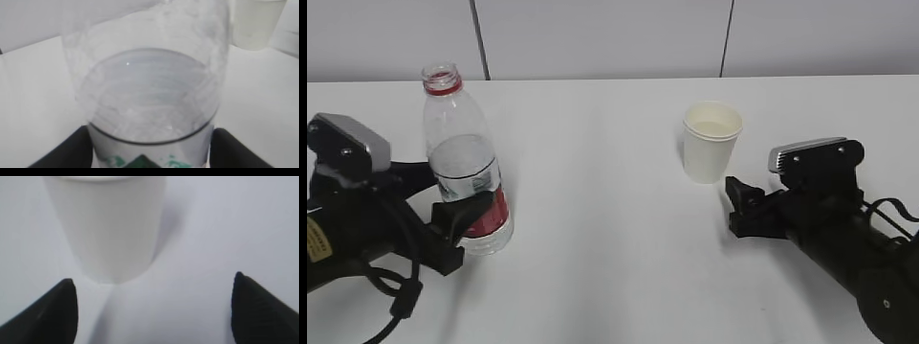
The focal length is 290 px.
**Aligning with the cup at (106, 200). Lateral correction? Vertical correction? (Unit: cm) Round it. Answer in a sentence.**
Shift it 2 centimeters left and 3 centimeters up.

**distance from camera to the cup at (106, 200)? (Unit: cm) Round it. Tell me briefly.**
Roughly 13 centimeters.

